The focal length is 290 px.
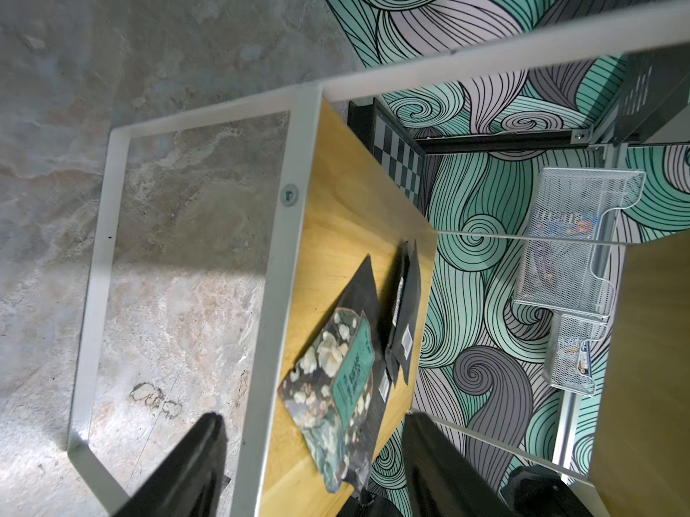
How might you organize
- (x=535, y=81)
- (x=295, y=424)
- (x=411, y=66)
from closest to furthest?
(x=411, y=66)
(x=295, y=424)
(x=535, y=81)

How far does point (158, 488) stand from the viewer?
5.9 cm

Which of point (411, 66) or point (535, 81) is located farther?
point (535, 81)

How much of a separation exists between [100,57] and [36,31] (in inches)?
1.18

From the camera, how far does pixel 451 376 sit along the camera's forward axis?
31.40 inches

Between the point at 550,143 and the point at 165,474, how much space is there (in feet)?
2.89

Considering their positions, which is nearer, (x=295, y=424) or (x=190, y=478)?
(x=190, y=478)

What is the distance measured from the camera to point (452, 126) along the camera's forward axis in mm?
754

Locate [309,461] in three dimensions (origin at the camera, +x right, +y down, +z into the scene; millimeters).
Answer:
(-17, 89, 132)

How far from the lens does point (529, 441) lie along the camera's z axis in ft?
2.38

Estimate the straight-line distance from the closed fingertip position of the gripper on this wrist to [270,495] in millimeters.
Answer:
40

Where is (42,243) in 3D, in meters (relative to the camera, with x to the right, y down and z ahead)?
(-0.176, -0.009, 0.150)

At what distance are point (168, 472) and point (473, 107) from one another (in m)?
0.76

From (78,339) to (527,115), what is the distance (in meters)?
0.82

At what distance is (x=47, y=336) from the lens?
15.6cm

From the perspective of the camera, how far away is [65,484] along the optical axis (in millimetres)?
172

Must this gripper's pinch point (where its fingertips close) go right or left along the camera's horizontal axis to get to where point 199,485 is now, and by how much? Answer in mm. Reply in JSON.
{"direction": "left", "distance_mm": 27}

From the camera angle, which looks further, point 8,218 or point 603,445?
point 603,445

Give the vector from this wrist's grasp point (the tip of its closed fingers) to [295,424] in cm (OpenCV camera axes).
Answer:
(-1.1, 1.2, 2.3)

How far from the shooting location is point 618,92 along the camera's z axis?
1.832 ft

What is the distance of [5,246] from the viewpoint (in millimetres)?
136

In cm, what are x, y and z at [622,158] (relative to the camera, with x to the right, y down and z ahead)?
(56.4, -19.2, 66.7)

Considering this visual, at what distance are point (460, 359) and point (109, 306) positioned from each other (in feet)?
2.60

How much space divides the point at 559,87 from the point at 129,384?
0.76 meters

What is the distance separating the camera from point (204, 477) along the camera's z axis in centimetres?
7.2

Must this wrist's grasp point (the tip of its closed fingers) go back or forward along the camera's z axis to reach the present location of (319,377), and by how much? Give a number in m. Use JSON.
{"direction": "forward", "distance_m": 0.026}

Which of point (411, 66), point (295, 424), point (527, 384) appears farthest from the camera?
point (527, 384)
